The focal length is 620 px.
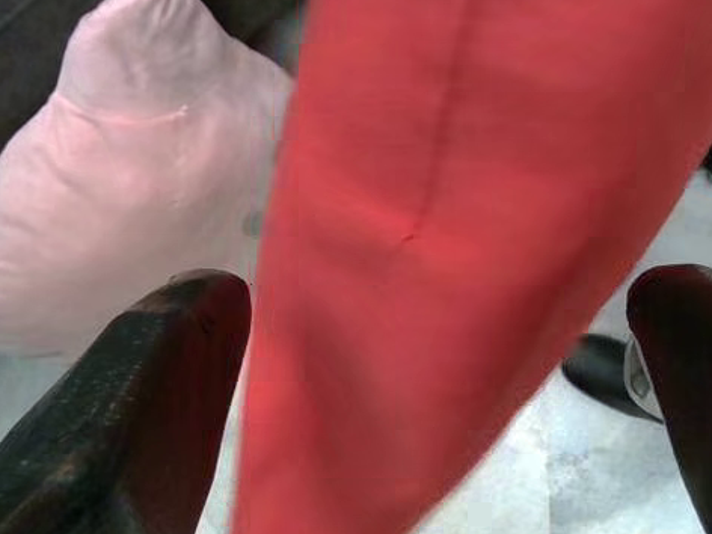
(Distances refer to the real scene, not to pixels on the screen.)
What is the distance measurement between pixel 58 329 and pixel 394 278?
583 millimetres

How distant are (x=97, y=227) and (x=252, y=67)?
202 mm

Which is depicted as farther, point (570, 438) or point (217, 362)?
point (570, 438)

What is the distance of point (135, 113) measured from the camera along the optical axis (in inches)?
20.32

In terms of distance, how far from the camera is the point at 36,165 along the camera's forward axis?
52.9cm

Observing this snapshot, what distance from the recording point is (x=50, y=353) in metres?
0.635

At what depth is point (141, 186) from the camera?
1.779ft

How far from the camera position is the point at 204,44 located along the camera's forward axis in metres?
0.531

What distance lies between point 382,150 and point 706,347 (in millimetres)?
56

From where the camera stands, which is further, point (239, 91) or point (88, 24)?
point (239, 91)

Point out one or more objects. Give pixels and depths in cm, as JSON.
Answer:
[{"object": "red cloth", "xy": [411, 201], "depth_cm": 10.0}]

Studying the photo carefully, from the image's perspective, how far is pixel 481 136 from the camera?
0.091 m

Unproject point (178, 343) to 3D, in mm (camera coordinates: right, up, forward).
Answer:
(-21, -9, 75)

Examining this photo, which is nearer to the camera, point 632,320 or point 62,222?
point 632,320

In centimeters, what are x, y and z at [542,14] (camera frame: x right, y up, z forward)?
(2.5, 3.5, 8.1)

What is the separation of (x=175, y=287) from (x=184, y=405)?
0.88 inches

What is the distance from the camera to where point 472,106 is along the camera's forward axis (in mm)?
89

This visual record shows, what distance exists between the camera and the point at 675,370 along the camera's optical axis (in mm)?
86
